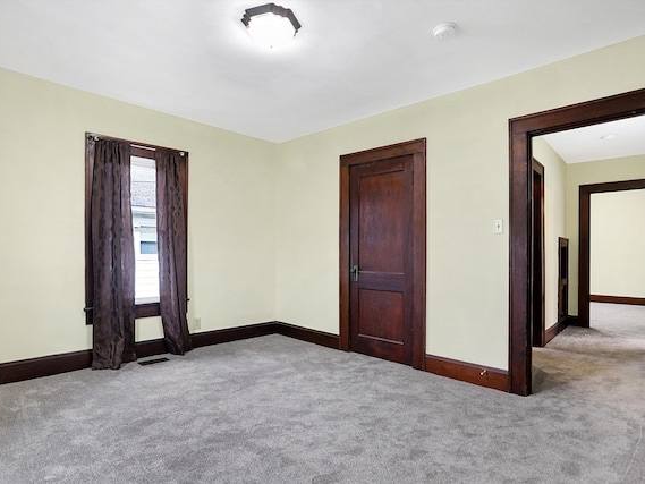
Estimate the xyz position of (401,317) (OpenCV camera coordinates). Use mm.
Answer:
(818, 783, 3941)

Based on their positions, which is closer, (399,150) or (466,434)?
(466,434)

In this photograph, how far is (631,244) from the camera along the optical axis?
334 inches

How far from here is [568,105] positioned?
2.94 m

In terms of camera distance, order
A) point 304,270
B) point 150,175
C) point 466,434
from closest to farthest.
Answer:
point 466,434 → point 150,175 → point 304,270

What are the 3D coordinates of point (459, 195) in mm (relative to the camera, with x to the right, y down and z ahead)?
(1264, -429, 3527)

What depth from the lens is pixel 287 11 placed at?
2.35 meters

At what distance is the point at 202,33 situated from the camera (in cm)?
263

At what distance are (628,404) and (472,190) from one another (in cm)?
202

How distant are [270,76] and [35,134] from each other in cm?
218

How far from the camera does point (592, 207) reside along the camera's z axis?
8957 mm

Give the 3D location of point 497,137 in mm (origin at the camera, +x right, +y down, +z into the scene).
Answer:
(1503, -899, 3299)

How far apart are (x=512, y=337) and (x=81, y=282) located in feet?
12.9

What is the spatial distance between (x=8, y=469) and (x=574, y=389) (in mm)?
3950

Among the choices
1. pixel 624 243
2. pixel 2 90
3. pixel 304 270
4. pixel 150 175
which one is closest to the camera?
pixel 2 90

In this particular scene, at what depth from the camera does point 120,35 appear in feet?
8.73

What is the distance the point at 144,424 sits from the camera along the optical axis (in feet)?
8.19

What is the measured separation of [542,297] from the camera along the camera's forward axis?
4.81 metres

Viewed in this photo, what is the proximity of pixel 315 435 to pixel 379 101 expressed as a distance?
10.1 ft

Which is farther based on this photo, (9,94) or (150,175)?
(150,175)

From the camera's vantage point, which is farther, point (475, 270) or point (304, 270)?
point (304, 270)

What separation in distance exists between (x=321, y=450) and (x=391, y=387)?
1.19 m

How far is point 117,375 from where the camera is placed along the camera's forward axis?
3450mm
